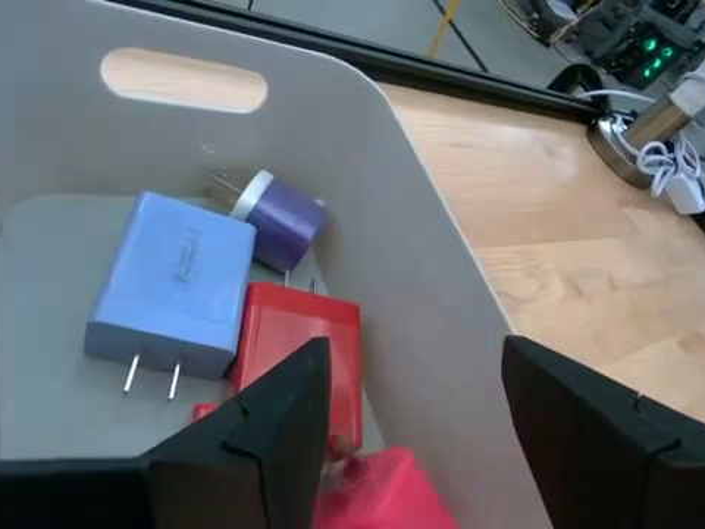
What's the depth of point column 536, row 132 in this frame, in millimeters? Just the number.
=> 460
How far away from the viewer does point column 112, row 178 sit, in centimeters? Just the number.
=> 20.0
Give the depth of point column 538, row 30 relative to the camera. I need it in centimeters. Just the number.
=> 370.3
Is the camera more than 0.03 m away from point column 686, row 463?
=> yes
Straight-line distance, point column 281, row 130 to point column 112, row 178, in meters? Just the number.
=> 0.073
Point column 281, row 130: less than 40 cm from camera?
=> yes
